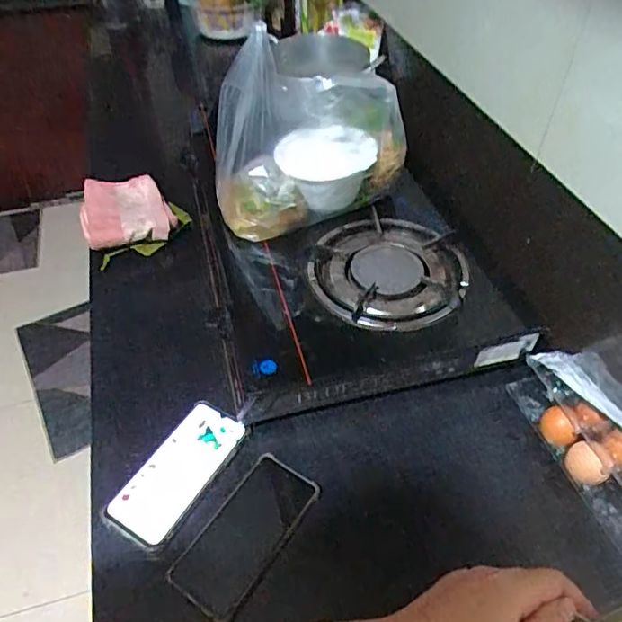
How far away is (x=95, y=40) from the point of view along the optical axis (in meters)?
1.521

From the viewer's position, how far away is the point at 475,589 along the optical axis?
12.45 inches

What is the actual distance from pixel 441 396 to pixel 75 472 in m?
1.246

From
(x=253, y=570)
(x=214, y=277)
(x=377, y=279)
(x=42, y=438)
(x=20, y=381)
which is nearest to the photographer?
(x=253, y=570)

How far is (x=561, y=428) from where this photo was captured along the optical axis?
585 millimetres

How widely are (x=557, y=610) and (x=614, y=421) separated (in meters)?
0.297

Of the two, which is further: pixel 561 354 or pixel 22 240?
pixel 22 240

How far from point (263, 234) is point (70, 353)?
132.0 cm

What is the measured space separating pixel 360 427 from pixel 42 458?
4.109ft

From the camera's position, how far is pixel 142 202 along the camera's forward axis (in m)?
0.874

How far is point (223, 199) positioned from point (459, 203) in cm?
34.8

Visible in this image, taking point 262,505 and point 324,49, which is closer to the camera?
point 262,505

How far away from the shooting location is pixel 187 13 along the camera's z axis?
1491 millimetres

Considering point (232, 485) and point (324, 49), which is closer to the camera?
point (232, 485)

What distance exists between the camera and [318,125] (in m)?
0.722

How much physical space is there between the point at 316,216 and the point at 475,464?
38.1 centimetres

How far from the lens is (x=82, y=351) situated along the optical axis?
69.82 inches

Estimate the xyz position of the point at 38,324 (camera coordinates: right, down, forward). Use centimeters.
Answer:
(-97.4, 5.0, 189.0)

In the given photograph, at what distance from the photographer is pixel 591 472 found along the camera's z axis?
1.826 feet

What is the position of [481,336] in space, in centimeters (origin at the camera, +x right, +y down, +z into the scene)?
(19.9, 3.0, 61.8)

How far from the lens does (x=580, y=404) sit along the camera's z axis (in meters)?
0.569

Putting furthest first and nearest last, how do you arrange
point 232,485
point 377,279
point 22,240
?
point 22,240
point 377,279
point 232,485

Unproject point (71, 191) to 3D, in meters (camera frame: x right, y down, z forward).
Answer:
(-1.084, -0.539, 2.397)
